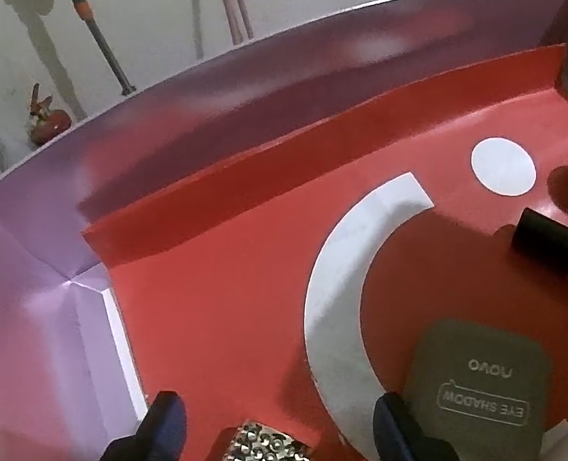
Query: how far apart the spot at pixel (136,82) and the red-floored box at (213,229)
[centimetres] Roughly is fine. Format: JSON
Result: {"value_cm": 116}
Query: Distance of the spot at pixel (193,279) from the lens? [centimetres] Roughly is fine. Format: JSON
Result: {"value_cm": 17}
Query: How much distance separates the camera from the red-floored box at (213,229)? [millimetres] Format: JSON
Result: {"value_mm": 177}
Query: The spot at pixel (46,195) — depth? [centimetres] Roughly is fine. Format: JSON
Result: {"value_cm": 14}
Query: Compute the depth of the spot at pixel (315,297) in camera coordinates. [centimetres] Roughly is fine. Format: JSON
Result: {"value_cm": 15}
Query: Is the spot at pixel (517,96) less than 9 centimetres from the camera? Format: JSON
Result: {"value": false}
